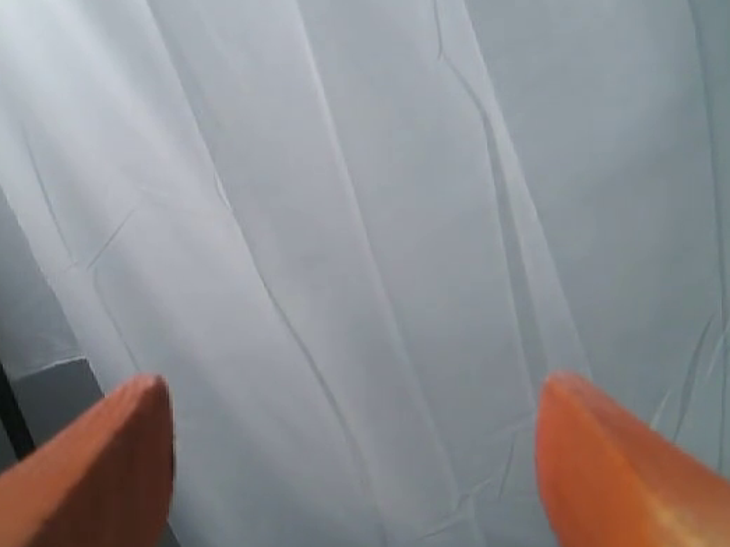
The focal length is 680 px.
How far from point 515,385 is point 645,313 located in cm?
13.9

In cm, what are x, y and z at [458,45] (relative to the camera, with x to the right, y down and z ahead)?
(8.1, -19.7, 58.9)

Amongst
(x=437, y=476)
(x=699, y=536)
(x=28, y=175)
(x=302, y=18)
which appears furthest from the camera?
(x=437, y=476)

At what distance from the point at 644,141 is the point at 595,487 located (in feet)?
1.860

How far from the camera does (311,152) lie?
0.618 metres

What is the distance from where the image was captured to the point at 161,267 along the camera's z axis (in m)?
0.654

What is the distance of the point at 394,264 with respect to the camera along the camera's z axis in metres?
0.645

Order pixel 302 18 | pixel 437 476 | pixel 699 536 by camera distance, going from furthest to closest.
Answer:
pixel 437 476 > pixel 302 18 > pixel 699 536

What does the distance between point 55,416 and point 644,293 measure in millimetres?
598

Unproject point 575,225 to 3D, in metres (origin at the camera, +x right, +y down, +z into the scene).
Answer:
(0.191, -0.044, 0.629)

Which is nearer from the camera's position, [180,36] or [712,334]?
[180,36]

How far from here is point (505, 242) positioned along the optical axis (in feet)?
2.086

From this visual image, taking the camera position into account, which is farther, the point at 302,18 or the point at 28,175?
the point at 28,175

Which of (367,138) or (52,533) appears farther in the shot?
(367,138)

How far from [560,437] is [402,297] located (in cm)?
54.5

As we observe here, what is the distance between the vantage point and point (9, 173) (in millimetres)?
642

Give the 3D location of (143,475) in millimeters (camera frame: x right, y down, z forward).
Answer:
(-34, 31, 105)

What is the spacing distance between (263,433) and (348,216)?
0.243 metres

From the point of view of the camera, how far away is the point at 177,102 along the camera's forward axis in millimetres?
610

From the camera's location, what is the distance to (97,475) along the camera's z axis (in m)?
0.089

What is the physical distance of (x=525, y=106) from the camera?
600 mm

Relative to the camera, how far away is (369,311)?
66.0cm

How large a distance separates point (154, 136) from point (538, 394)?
0.440 m
